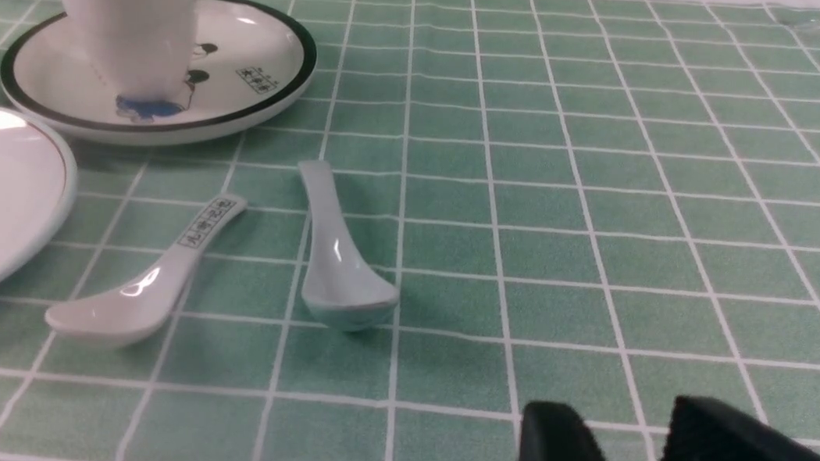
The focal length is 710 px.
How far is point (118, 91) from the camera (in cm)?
42.7
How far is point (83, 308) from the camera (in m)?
0.29
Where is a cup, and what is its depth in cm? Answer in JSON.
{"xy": [132, 10], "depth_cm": 37.5}
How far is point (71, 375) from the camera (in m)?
0.28
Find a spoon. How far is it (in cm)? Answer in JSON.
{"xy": [111, 319], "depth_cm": 28.6}
